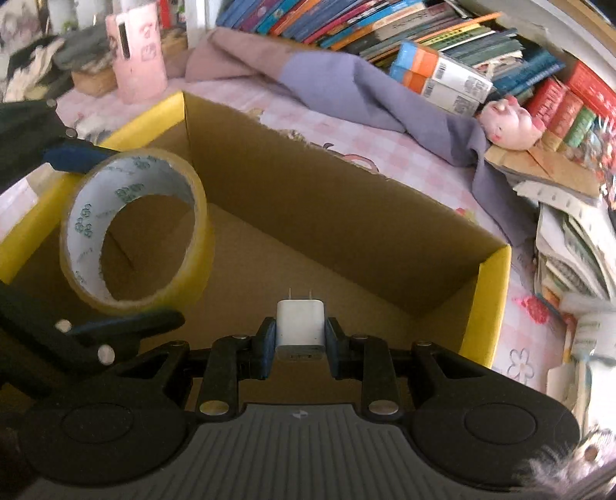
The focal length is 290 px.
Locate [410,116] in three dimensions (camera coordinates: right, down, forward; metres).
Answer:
(0.157, -0.196, 0.345)

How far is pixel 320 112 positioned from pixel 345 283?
10.24 inches

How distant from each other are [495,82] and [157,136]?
1.540 feet

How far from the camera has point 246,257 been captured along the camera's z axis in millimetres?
239

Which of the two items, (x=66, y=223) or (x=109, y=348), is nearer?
(x=109, y=348)

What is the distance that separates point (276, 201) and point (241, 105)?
0.24 m

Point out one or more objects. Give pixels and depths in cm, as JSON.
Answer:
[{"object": "open cardboard box", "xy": [347, 200], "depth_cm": 16.8}, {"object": "crumpled purple-and-mauve cloth", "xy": [347, 81], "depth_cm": 34.4}, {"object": "pink checked tablecloth", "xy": [347, 127], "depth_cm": 35.5}, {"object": "pink plush pig", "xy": [508, 123], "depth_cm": 27.7}]

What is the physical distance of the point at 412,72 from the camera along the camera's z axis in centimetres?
33.5

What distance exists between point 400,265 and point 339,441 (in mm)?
152

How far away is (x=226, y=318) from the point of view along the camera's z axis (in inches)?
8.37

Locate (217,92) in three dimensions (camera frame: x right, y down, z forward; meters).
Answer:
(-0.125, -0.253, 0.380)

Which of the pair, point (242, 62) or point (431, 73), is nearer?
point (431, 73)

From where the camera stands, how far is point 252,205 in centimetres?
22.8

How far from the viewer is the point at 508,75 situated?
0.946 ft

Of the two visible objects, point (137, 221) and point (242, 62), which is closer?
point (137, 221)

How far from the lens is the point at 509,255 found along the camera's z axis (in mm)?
122

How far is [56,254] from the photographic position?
0.14m

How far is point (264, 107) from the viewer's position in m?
0.36
